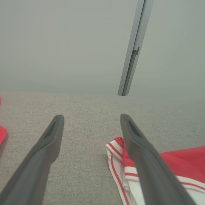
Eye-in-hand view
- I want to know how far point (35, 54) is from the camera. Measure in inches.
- About 24.2 inches
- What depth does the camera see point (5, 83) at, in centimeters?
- About 63.5 centimeters
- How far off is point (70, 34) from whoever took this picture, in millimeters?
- About 617 millimeters
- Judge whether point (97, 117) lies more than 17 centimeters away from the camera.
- Yes
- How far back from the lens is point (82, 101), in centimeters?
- About 40.1 centimeters
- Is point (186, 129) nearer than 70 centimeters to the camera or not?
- Yes
